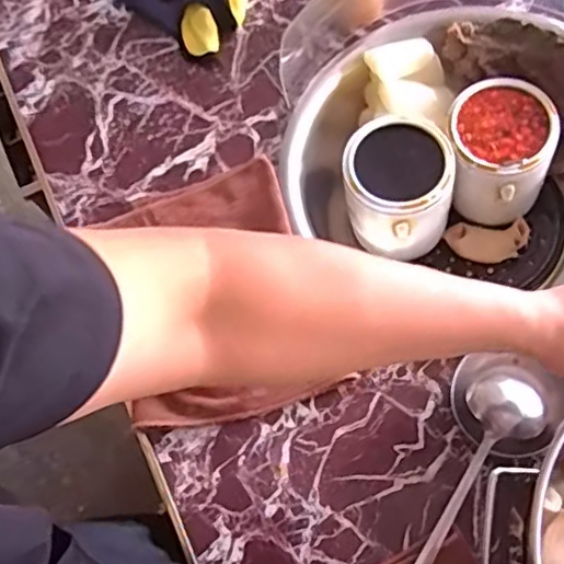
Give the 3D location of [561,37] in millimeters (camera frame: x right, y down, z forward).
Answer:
(317, -274, 731)

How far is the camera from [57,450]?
1.48m

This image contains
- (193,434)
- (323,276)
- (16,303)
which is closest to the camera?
(16,303)

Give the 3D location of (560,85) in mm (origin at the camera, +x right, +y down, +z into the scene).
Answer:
(327, -228, 751)

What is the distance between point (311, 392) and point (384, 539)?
0.16 meters

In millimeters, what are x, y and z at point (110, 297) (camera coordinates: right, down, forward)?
(-70, 8, 290)

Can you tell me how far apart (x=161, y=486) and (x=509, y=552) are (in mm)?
350

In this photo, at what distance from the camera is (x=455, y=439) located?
2.019 feet

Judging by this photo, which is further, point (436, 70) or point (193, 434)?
point (436, 70)

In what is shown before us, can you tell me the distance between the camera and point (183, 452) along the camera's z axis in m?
0.67

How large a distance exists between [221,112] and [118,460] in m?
0.93

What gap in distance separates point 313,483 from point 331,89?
0.47 m

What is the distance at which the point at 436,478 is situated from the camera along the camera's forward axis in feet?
1.99

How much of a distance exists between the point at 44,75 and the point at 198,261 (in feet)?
2.11

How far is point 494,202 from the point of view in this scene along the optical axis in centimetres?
76.8

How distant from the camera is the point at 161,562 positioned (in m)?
0.62

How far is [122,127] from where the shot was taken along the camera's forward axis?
33.47 inches

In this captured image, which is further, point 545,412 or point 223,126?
point 223,126

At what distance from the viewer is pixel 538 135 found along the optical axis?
727mm

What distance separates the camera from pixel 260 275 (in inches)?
14.33

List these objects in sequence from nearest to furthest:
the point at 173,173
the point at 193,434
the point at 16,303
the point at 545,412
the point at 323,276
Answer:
1. the point at 16,303
2. the point at 323,276
3. the point at 545,412
4. the point at 193,434
5. the point at 173,173

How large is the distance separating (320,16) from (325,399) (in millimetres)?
474

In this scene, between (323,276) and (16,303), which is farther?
(323,276)
